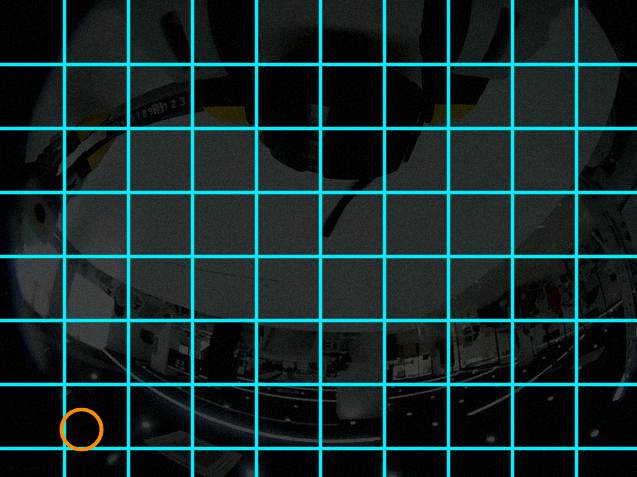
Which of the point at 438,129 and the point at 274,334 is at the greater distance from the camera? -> point at 274,334
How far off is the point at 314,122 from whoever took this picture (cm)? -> 7.2
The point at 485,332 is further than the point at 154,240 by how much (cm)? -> 359.1
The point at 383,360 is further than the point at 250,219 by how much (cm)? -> 404.8
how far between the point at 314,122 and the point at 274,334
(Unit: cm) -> 126.6
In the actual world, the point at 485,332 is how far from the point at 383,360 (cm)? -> 285.2
